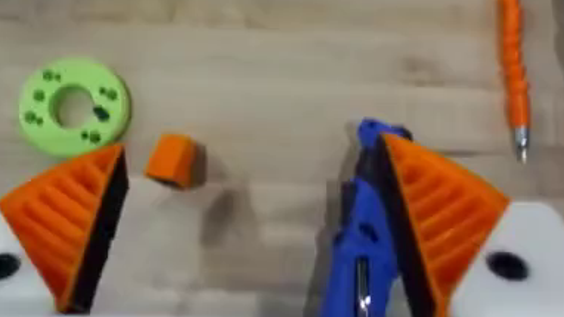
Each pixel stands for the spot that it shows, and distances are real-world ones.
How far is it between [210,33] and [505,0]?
260 mm

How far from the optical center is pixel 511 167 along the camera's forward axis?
468 mm

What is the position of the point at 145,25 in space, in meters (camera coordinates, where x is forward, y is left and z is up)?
(0.466, 0.122, 0.118)

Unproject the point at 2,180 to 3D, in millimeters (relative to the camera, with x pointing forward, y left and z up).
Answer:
(437, 234, -19)

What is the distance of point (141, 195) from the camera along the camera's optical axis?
443mm

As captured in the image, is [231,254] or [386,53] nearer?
[231,254]

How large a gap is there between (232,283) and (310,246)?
6.9 cm

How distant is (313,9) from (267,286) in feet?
0.796

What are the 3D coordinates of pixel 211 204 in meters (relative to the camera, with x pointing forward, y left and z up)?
(0.446, 0.058, -0.038)

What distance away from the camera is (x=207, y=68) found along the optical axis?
0.464 meters

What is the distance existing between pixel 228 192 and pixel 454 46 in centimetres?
23.5

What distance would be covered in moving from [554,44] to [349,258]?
269mm

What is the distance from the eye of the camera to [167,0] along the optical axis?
1.548 feet

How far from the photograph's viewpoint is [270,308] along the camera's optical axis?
0.438 meters

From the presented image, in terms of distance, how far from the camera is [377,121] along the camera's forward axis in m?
0.432

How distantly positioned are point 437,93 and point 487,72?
0.049 meters

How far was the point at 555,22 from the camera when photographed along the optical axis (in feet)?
1.613

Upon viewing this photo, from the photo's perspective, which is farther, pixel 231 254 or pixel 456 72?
pixel 456 72

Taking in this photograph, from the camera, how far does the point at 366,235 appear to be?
41.3 centimetres

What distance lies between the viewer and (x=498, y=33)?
48.7 centimetres
